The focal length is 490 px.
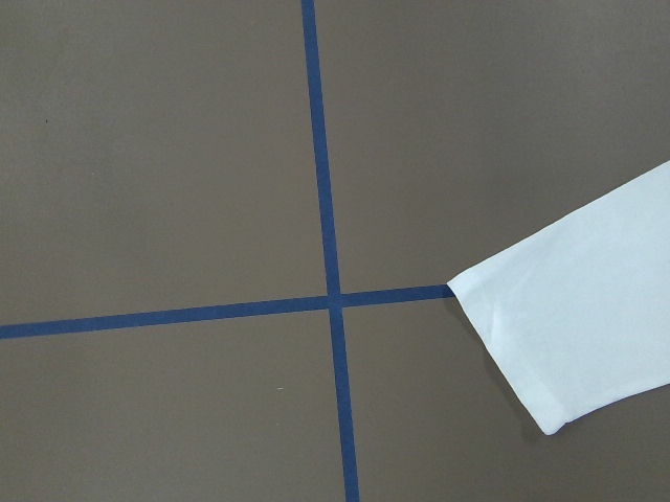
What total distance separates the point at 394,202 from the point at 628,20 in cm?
22.9

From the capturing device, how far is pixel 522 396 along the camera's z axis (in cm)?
35.1

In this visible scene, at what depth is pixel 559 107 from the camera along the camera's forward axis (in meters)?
0.37

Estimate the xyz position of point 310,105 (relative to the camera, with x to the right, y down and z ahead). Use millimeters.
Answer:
(-19, -113, 371)

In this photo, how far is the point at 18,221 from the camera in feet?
1.21

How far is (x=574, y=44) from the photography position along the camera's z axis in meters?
0.37

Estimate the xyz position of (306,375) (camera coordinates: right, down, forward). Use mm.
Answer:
(-22, 90, 358)

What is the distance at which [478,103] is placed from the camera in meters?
0.37

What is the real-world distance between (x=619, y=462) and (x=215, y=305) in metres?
0.31

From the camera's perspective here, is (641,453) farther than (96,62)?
No

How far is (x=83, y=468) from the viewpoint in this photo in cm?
35.7

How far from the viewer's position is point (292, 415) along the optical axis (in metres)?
0.36

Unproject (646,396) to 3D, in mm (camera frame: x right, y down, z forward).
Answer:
(225, 104, 350)

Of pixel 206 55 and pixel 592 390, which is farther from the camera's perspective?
pixel 206 55

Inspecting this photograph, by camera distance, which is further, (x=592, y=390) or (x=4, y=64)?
(x=4, y=64)

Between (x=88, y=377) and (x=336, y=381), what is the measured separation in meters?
0.18

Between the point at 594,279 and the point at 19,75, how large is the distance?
46.4 cm

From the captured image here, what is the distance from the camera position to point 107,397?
14.16 inches

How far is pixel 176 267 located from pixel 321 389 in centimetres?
14.1

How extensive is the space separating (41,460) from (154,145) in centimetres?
24.9

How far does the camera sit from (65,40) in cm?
37.8
